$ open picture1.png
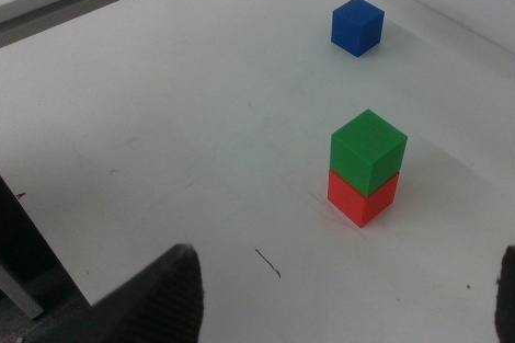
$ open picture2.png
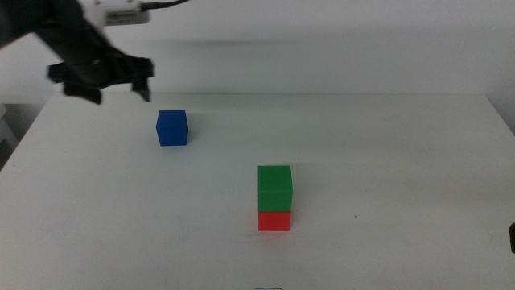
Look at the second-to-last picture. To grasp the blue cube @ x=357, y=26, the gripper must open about 80mm.
